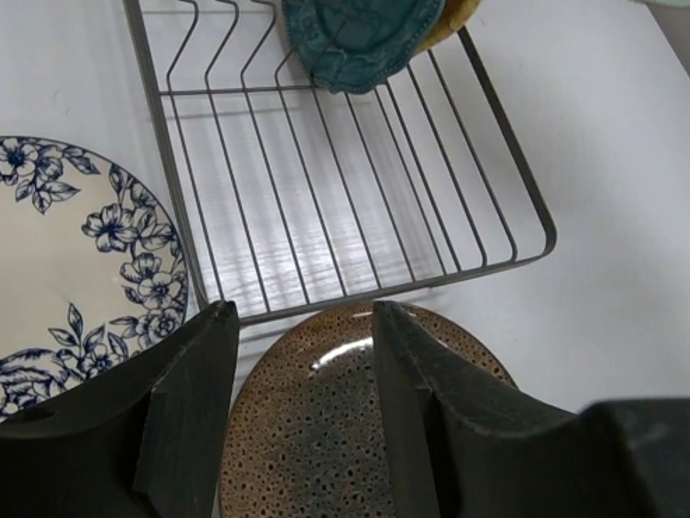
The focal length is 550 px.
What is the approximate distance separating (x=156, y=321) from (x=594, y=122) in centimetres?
51.8

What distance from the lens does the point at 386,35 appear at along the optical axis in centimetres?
40.5

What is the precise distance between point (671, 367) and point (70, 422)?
0.576 metres

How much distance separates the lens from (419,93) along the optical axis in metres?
0.536

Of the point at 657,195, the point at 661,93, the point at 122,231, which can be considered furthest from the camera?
the point at 661,93

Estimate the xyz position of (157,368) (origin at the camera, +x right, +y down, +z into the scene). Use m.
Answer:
(-0.032, 0.019, 0.093)

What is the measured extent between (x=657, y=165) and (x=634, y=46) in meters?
0.182

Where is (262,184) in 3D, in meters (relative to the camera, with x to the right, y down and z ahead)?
(-0.067, -0.061, 0.440)

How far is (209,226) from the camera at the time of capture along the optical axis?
0.411m

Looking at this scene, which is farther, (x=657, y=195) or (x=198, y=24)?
(x=657, y=195)

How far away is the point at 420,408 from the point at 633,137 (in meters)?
0.661

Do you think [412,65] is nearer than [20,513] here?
No

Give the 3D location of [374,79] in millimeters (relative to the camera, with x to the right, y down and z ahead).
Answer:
(22, -138, 419)

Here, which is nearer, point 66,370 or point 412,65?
point 66,370

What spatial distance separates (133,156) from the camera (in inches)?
16.13

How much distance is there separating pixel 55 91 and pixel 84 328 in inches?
7.47

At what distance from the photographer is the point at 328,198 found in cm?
45.8

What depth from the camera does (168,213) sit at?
0.401 m

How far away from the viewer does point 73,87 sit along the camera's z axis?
41.3 centimetres

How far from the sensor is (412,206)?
1.593 ft

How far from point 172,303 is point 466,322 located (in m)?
0.240

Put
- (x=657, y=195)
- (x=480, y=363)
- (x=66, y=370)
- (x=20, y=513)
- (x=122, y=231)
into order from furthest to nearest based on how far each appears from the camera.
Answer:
(x=657, y=195) → (x=480, y=363) → (x=122, y=231) → (x=66, y=370) → (x=20, y=513)

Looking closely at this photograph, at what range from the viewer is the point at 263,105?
469mm
